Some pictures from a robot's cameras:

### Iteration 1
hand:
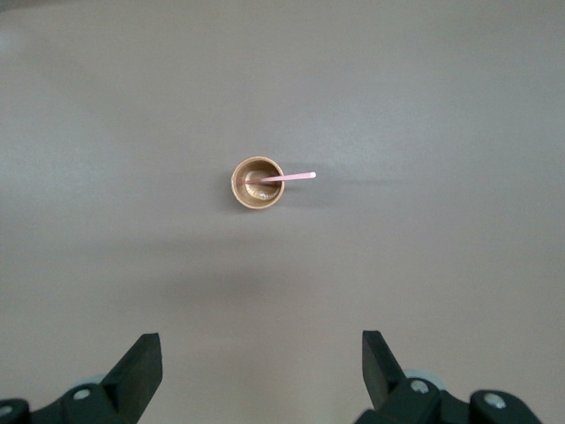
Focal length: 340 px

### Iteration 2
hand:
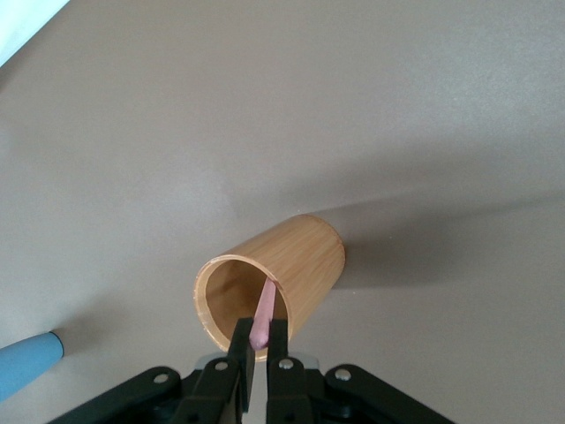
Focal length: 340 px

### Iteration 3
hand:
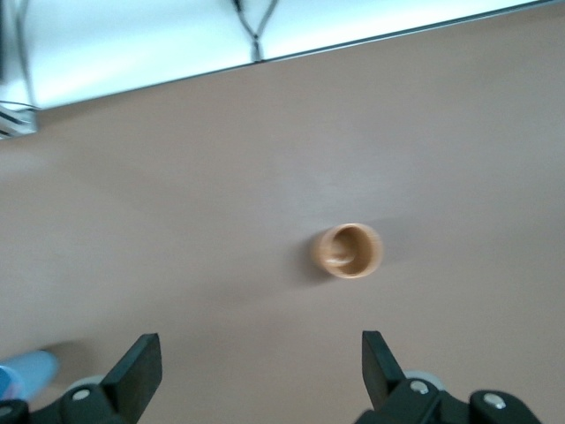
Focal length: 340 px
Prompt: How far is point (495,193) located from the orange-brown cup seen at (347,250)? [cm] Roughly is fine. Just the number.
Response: 31

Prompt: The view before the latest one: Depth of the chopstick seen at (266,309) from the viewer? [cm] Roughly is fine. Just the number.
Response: 17

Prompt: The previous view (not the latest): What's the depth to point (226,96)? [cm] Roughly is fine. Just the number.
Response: 36

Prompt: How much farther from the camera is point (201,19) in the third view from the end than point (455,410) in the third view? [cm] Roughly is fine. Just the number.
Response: 53

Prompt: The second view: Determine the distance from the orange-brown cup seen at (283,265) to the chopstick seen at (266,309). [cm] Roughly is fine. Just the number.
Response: 7

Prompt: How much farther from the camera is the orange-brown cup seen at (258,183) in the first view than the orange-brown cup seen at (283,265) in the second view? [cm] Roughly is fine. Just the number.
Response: 39

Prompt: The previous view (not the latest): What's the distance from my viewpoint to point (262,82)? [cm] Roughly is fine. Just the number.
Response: 34

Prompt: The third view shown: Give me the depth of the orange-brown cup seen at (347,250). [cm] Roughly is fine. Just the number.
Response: 61

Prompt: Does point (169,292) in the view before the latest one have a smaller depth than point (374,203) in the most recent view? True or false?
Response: true

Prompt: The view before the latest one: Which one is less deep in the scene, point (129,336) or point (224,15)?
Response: point (224,15)

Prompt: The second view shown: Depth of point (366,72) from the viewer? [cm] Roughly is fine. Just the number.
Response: 29

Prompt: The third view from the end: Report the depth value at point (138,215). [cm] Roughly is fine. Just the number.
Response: 66

